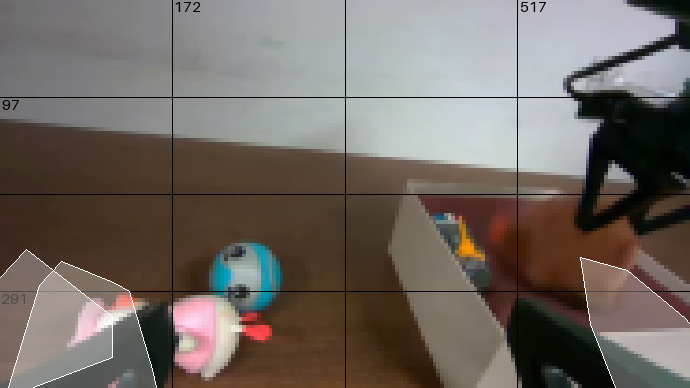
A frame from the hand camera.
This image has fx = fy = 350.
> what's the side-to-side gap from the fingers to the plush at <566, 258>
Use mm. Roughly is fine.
right 197 millimetres
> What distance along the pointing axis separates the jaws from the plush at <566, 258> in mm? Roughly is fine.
~182 millimetres
